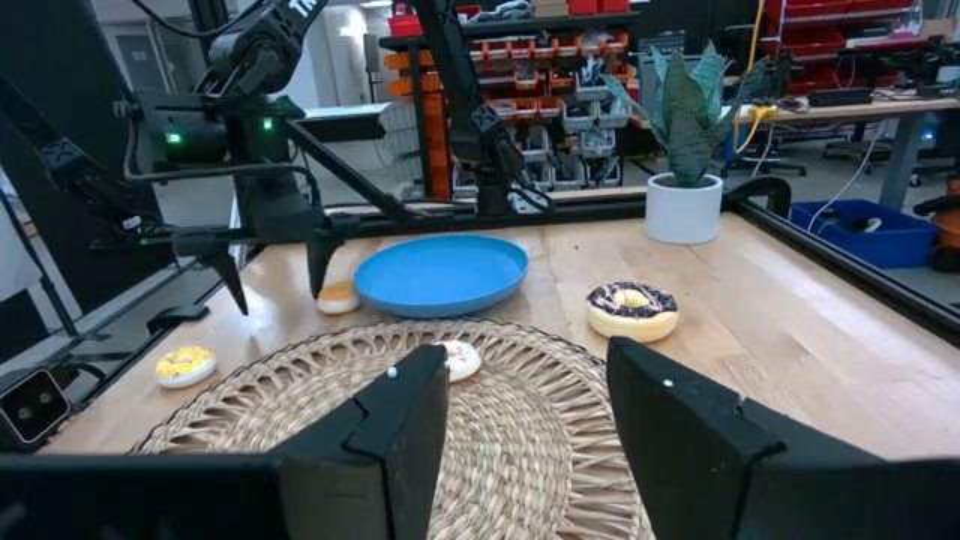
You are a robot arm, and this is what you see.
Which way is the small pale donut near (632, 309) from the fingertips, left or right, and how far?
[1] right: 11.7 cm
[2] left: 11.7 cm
1
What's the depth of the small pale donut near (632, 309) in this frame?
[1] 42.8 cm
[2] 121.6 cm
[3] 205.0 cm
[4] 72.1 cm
1
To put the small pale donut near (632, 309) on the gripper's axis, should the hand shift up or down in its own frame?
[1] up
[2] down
2
